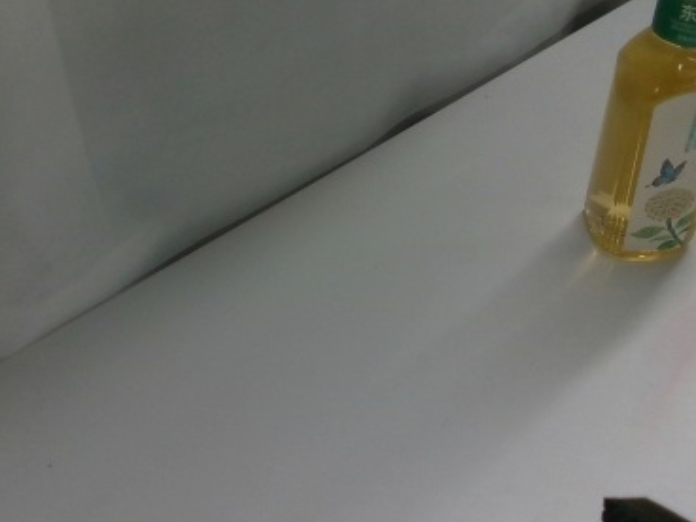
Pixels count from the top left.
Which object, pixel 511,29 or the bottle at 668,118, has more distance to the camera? Pixel 511,29.
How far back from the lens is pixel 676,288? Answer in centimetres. 48.3 centimeters.
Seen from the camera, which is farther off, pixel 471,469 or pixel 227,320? Pixel 227,320.
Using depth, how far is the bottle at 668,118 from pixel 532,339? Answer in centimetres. 13.7 centimeters.
